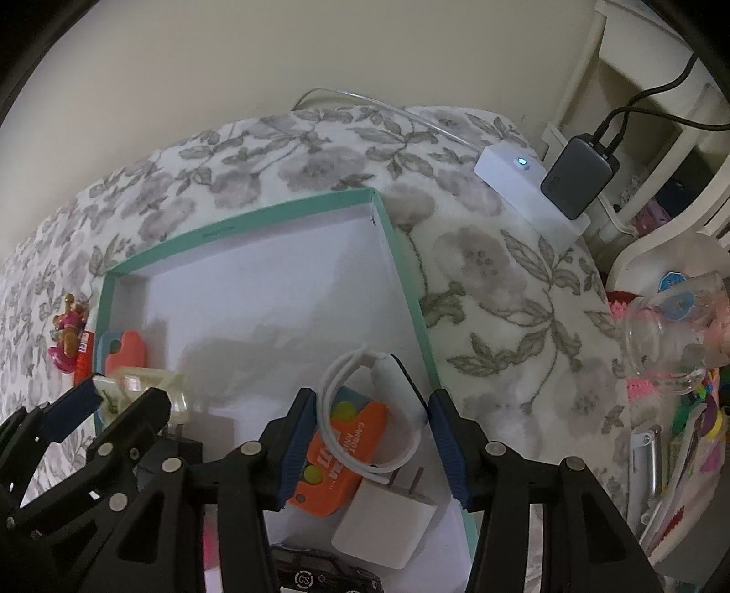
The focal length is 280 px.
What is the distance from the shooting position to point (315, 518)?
0.131 metres

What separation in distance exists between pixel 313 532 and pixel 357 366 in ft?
0.352

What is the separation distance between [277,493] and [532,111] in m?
0.512

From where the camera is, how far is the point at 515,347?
0.172m

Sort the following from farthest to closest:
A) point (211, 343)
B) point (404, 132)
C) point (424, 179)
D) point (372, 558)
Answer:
point (404, 132) → point (424, 179) → point (211, 343) → point (372, 558)

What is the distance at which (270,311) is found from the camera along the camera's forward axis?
0.565 ft

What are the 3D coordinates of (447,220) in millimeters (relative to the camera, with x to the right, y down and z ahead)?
(61, -79, 205)

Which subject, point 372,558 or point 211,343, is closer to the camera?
point 372,558

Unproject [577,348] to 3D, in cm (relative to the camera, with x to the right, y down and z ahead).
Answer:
(15.9, 2.1, 17.2)

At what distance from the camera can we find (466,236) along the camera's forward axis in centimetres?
20.0

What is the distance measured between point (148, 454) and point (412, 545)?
15.8 cm

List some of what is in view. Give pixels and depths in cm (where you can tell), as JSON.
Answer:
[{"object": "orange card pack", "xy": [336, 482], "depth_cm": 12.1}, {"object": "grey adapter", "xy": [577, 178], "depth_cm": 14.7}, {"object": "teal-rimmed white box", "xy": [237, 225], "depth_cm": 17.2}, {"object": "white wristband", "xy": [365, 410], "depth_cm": 13.4}, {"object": "black toy car", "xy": [319, 574]}, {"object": "white charger plug", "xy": [388, 520], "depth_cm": 11.1}]

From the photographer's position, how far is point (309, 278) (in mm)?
180

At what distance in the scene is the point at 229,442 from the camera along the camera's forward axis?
0.144m

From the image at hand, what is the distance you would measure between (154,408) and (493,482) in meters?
0.135

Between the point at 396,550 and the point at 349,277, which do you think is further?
the point at 349,277

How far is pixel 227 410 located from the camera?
15.0 cm

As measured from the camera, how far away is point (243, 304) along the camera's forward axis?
17.4 centimetres
